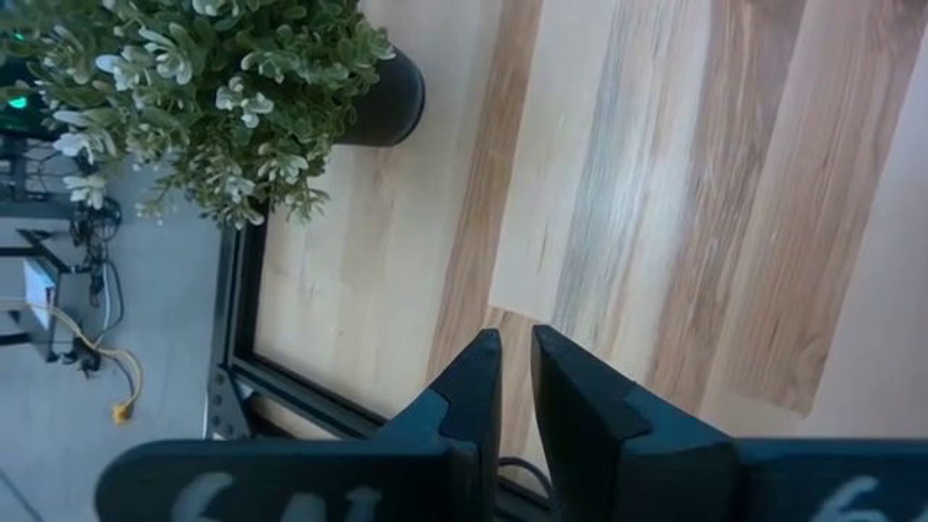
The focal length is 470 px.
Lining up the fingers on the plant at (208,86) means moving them 10.7 cm left and 5.9 cm up.
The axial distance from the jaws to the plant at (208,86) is 8.9 cm.
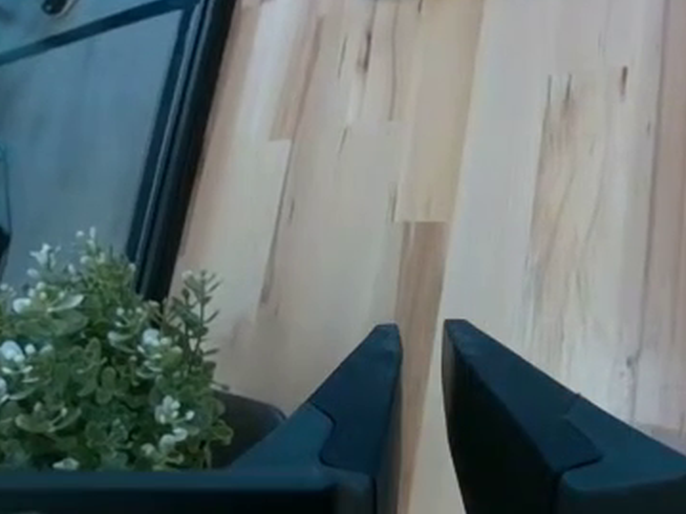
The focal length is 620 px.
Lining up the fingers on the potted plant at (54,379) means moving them 11.7 cm left and 6.3 cm down.
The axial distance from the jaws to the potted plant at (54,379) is 8.9 cm.
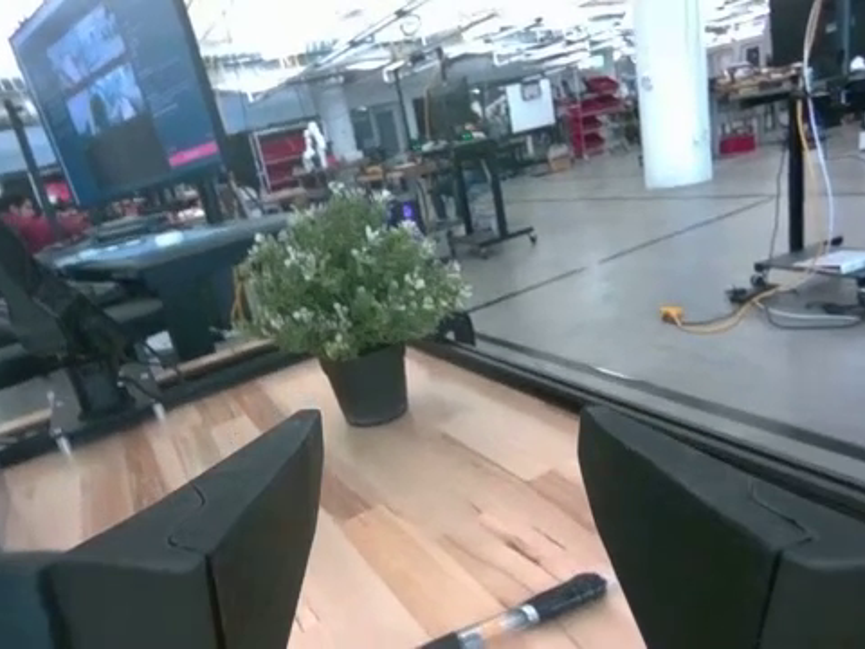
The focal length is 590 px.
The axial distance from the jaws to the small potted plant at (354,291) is 38.4 cm.
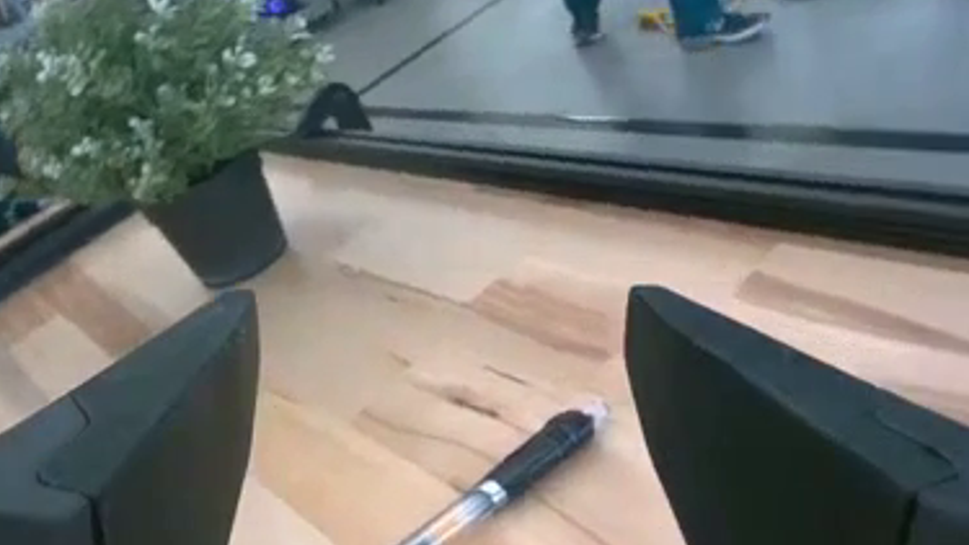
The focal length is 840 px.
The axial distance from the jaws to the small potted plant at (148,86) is 36.3 cm.
